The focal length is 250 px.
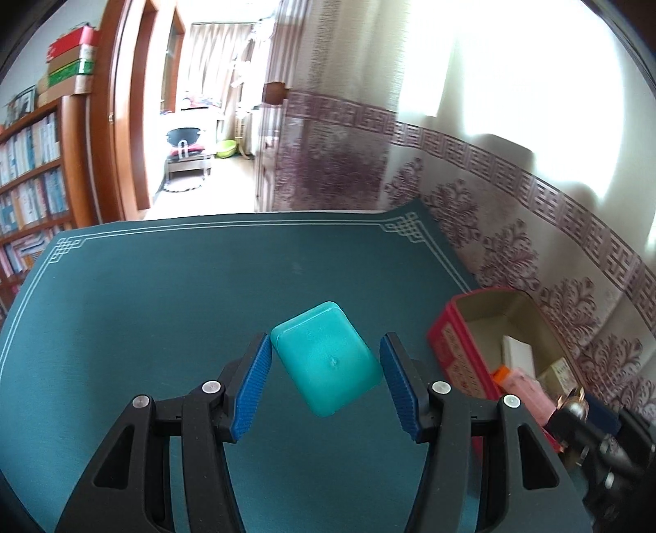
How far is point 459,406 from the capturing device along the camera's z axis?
6.3 centimetres

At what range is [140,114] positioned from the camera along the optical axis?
134.7cm

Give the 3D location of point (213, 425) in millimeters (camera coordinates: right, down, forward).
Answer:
(-33, 45, 61)

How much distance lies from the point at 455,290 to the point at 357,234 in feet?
0.61

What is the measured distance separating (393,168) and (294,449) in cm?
49.5

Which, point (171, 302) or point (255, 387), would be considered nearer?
point (255, 387)

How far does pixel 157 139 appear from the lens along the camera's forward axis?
77.81 inches

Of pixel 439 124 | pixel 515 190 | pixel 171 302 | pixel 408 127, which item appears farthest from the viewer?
pixel 408 127

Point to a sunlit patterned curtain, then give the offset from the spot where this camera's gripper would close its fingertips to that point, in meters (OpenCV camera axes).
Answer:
(472,135), offset (0.249, -0.267, 0.192)

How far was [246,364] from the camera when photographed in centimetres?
9.0

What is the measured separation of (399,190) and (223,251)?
0.38 m

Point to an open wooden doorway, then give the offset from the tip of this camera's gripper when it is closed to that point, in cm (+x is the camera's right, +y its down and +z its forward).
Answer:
(135, 123), offset (-156.5, -128.7, 124.0)

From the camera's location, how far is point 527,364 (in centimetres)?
22.9

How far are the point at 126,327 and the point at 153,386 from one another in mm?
83

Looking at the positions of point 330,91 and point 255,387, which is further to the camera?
point 330,91

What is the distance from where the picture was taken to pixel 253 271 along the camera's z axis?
12.34 inches

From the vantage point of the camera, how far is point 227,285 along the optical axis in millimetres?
287

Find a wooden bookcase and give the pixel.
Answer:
(31, 172)

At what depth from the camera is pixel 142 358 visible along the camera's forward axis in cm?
19.1

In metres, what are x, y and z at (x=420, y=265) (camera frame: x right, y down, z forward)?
(0.156, -0.013, 0.388)
